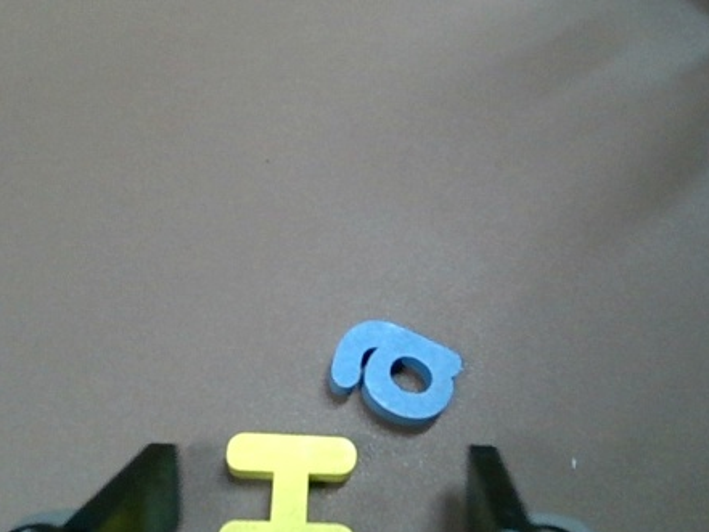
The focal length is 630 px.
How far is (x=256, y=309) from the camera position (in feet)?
0.589

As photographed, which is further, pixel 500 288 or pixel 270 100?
pixel 270 100

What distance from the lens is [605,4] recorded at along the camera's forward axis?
0.894 ft

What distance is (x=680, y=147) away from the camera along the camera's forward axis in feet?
0.763

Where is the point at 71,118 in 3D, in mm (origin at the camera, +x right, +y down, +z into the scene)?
(-94, -49, 207)

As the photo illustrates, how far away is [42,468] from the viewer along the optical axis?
0.500ft

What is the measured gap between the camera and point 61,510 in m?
0.148

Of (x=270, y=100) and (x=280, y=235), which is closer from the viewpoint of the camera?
(x=280, y=235)

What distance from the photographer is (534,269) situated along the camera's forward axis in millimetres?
198

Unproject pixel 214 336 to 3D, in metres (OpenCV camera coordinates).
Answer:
(-0.039, 0.020, 0.174)

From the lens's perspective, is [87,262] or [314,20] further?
[314,20]

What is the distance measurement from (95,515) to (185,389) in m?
0.048

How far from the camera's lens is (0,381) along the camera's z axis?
6.36 inches

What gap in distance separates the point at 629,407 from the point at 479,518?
0.215ft

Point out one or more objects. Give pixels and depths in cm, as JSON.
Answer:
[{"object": "blue letter", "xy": [393, 373], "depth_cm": 17.3}, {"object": "yellow letter", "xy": [290, 503], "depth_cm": 14.7}]

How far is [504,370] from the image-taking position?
17.9cm

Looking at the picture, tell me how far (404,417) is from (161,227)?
0.302 feet

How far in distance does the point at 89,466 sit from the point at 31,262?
0.063 meters
